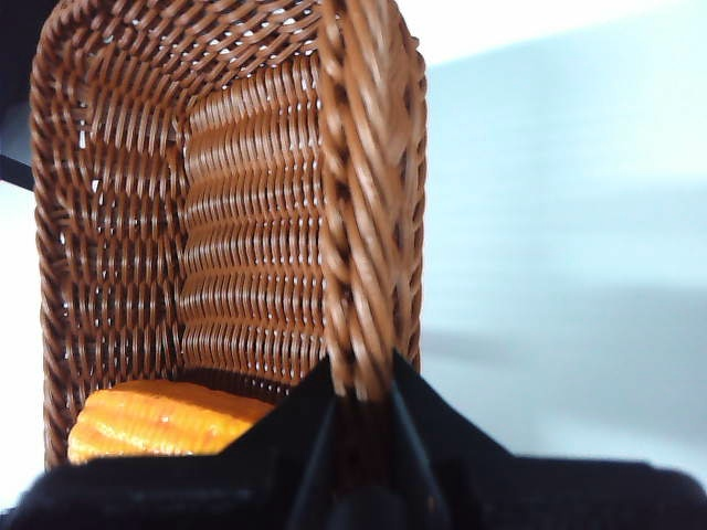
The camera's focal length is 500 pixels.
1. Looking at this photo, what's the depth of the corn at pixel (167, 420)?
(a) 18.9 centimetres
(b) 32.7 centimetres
a
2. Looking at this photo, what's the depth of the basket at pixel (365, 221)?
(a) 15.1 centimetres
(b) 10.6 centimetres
b
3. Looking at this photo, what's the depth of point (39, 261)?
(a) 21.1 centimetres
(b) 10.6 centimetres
a
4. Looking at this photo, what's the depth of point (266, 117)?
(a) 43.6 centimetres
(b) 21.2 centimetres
b
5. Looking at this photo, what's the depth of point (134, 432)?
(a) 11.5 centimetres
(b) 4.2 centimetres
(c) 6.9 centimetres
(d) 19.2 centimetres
d
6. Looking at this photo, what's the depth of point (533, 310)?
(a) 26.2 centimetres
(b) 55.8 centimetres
a
